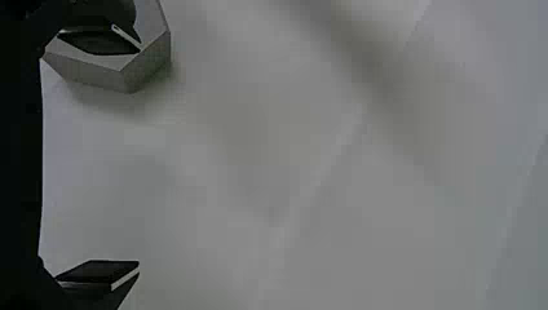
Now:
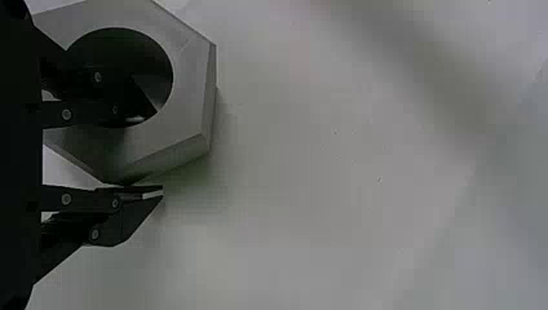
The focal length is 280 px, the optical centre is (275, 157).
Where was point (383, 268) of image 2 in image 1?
[310, 169]
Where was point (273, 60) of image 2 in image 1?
[223, 30]
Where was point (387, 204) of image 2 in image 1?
[311, 129]
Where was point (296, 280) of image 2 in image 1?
[255, 182]
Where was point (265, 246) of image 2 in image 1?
[232, 161]
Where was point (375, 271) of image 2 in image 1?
[305, 172]
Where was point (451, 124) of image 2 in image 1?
[353, 72]
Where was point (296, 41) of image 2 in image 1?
[239, 15]
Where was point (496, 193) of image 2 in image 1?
[383, 117]
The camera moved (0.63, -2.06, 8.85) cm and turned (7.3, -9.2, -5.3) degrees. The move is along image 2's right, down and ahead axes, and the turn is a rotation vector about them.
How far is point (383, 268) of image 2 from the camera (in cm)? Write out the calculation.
Match in image 1: (310, 169)
Lens distortion: small
Corrected for the turn = (310, 169) rotated by (-7.3, 9.2, 5.3) degrees = (355, 212)
Parallax in y = 212 - 268 = -56 px
Pixels from centre = 212 - 157 = 55 px
Depth = (focal length * move down - pixels from centre * move ahead) / parallax = (280 * (-2.06) - 55 * 8.85) / (-56) = (-576.8 - 486.75) / (-56) = -1063.55 / (-56) = 19.0 cm
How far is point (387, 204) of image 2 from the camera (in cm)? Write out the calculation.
Match in image 1: (311, 129)
Lens distortion: small
Corrected for the turn = (311, 129) rotated by (-7.3, 9.2, 5.3) degrees = (359, 170)
Parallax in y = 170 - 204 = -34 px
Pixels from centre = 170 - 157 = 13 px
Depth = (focal length * move down - pixels from centre * move ahead) / parallax = (280 * (-2.06) - 13 * 8.85) / (-34) = (-576.8 - 115.05) / (-34) = -691.85 / (-34) = 20.3 cm
